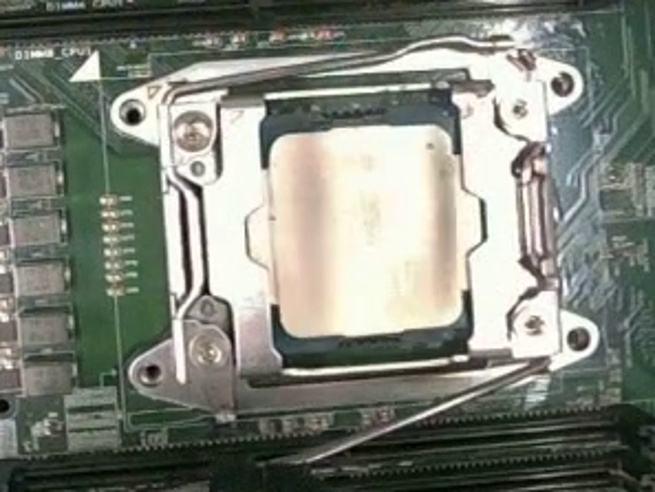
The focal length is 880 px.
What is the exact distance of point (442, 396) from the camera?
0.20 metres

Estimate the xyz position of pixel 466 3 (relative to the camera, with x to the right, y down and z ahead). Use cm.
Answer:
(3.0, -5.3, 19.3)

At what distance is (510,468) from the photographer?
204mm

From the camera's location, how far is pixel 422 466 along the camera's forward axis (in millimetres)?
201

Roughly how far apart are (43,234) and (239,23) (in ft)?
0.20

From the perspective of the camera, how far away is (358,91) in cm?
18.7

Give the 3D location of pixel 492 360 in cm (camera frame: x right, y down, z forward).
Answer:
(3.5, 2.4, 19.9)

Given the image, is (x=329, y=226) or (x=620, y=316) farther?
(x=620, y=316)

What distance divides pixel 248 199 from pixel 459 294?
5.0 centimetres

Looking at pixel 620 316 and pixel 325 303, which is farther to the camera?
pixel 620 316

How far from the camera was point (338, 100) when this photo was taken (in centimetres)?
18.6

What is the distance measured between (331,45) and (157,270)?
0.06m

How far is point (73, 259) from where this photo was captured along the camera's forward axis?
0.605 ft

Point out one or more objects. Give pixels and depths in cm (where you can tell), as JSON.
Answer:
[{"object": "thin lever wire", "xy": [431, 409]}, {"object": "green motherboard", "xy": [58, 197], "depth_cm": 18.1}, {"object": "socket", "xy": [351, 234], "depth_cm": 18.7}]

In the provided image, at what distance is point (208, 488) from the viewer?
191 mm

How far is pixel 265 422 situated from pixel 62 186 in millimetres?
68

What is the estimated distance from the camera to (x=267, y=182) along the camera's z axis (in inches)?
7.25
